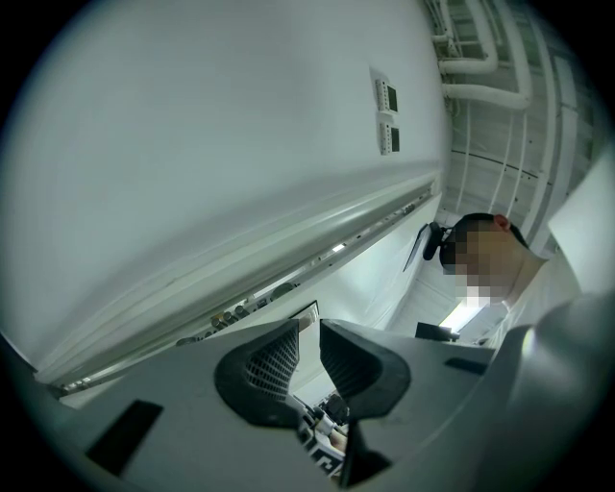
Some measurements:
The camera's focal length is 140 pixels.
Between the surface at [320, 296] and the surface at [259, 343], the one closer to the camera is the surface at [259, 343].
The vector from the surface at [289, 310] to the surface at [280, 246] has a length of 13 centimetres.
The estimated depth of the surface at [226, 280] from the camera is 19 centimetres.
